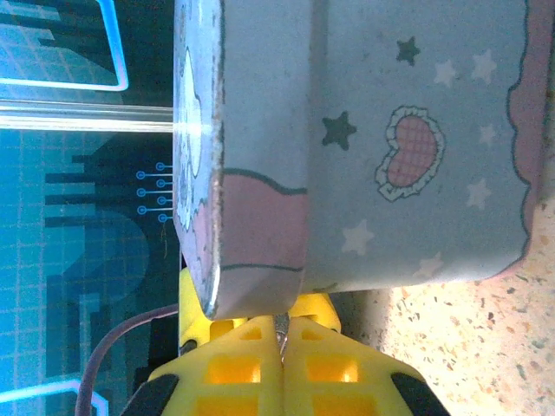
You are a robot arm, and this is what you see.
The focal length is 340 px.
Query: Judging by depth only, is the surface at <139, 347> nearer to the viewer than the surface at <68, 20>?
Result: no
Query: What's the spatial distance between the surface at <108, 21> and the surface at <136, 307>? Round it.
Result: The direct distance between the surface at <108, 21> and the surface at <136, 307> works out to 49cm.
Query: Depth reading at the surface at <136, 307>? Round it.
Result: From the viewpoint of this photo, the surface at <136, 307> is 65cm away.
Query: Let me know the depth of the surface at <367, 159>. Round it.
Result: The surface at <367, 159> is at a depth of 6cm.
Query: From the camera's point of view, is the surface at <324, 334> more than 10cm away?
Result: no
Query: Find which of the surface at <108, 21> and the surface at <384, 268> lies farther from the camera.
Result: Of the surface at <108, 21> and the surface at <384, 268>, the camera is farther from the surface at <108, 21>.
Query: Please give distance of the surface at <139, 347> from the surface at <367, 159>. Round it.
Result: The distance of the surface at <139, 347> from the surface at <367, 159> is about 69cm.
